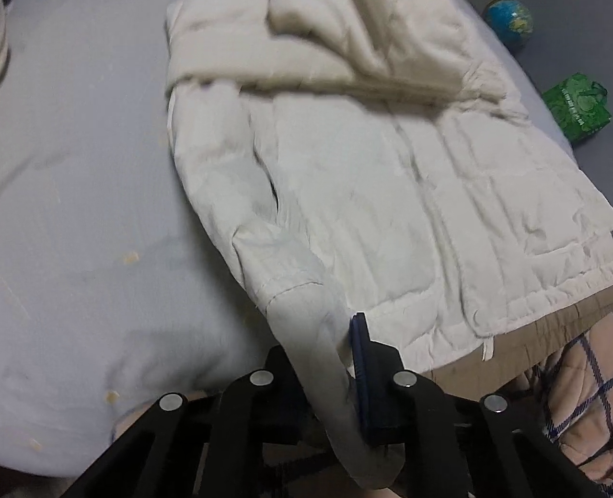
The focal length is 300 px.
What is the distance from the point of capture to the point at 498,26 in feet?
3.172

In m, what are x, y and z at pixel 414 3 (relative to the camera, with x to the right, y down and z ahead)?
(0.093, -0.228, 0.188)

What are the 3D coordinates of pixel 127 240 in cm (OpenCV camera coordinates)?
(-14.2, -0.7, 20.4)

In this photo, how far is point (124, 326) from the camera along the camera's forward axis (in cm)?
17.7

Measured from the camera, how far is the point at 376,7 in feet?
0.646

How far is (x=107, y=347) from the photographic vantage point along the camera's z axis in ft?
0.543

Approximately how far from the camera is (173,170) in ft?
0.750

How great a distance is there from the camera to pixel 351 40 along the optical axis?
219 millimetres

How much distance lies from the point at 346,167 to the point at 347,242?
65mm

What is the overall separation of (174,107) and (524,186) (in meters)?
0.389

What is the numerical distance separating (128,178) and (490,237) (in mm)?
329

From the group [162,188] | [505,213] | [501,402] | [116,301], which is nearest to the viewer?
[501,402]

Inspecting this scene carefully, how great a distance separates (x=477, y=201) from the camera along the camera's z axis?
26.3 cm

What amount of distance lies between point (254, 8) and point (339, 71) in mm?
134

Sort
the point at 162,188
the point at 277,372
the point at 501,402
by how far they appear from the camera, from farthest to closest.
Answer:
the point at 162,188 → the point at 277,372 → the point at 501,402

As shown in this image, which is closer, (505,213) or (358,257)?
(358,257)

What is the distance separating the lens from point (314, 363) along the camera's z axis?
0.284 feet

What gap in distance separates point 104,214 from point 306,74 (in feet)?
0.687

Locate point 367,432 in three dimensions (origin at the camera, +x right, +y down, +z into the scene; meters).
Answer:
(0.014, 0.046, 0.063)

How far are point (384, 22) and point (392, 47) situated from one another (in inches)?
1.05

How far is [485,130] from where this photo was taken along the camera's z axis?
1.031 feet

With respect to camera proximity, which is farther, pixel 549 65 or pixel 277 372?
pixel 549 65

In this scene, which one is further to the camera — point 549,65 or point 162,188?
point 549,65
